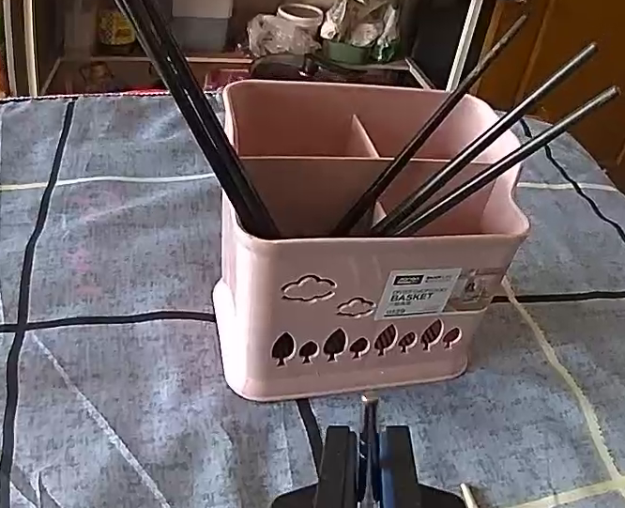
[INFO] the spot at (127, 348) camera range: 318 mm.
[INFO] farther object (the spot at (411, 84) | the spot at (372, 362)): The spot at (411, 84).
[INFO] more remote of the spot at (397, 128) and the spot at (230, 497): The spot at (397, 128).
[INFO] the spot at (539, 170) distance from lens: 558 mm.
[INFO] the spot at (177, 323) observed depth: 339 mm.
[INFO] Distance (the spot at (411, 84), the spot at (372, 362)): 1408 mm.
